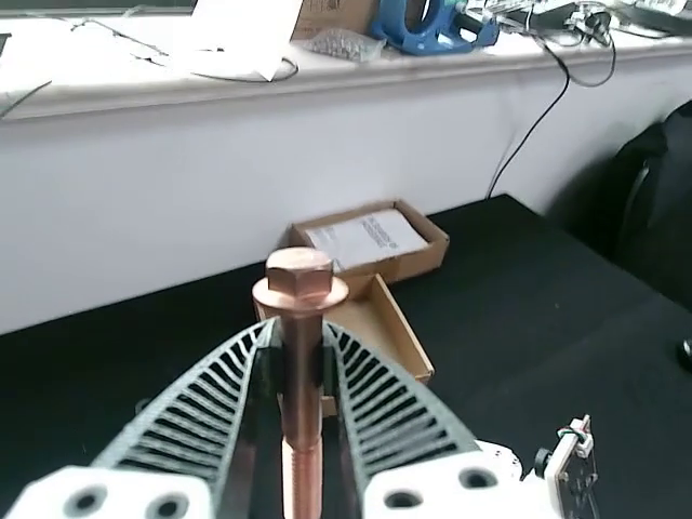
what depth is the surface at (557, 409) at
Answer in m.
0.570 m
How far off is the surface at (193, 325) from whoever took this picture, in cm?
58.0 cm
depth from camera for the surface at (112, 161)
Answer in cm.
49.5 cm
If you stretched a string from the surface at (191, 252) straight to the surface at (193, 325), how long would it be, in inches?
3.7 in
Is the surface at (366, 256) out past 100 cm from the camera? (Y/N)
N
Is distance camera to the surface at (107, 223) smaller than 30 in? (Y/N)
Y
